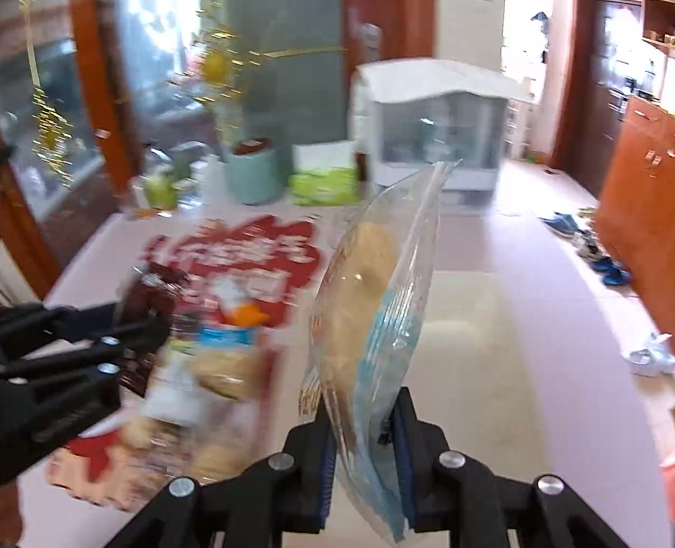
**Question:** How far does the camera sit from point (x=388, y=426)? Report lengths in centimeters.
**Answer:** 9.9 centimeters.

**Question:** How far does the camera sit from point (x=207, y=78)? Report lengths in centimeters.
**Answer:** 62.0 centimeters.

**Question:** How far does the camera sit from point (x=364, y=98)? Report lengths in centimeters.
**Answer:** 59.2 centimeters.

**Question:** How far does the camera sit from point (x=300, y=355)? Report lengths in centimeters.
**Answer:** 33.7 centimeters.

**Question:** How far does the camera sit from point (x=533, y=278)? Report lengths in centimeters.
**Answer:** 47.7 centimeters.

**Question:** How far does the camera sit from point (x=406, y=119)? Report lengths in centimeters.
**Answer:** 51.0 centimeters.

